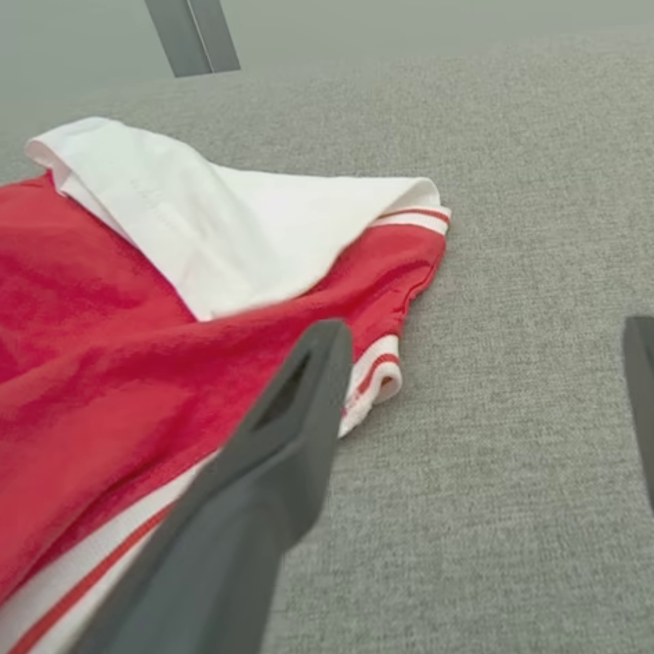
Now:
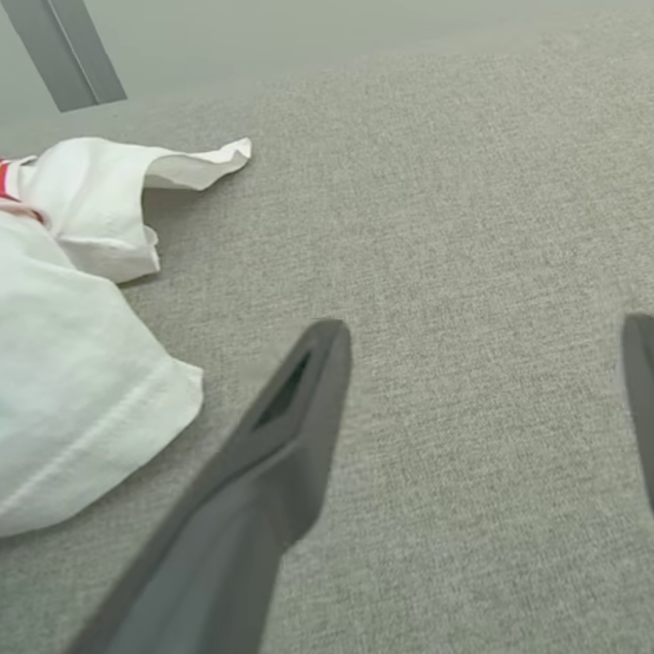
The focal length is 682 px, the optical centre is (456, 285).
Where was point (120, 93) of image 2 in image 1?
[235, 62]
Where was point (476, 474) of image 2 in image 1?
[645, 553]
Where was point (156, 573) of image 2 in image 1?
on the gripper
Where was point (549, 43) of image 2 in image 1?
out of view
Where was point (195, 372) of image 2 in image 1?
hidden
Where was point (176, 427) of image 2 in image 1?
hidden
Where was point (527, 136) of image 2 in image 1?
out of view
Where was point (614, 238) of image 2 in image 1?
out of view
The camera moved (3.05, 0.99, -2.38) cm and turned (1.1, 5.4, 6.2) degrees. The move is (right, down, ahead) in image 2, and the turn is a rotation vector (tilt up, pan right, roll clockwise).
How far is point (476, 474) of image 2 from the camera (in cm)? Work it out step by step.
Same point in image 1: (645, 553)
Lens distortion: small
Without the rotation = (645, 553) rotated by (-1.1, -5.4, -6.2) degrees = (606, 544)
Disparity in x = 606 - 476 = 130 px
Pixels from centre = 606 - 456 = 150 px
Depth = (focal length × move right - pixels from centre × move ahead) / disparity = (682 × 3.05 - 150 × (-2.38)) / 130 = (2080.1 - (-357)) / 130 = 2437.1 / 130 = 18.7 cm
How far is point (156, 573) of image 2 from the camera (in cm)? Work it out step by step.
Same point in image 1: it moves with the camera, so can't triangulate
Depth ≈ 6.4 cm
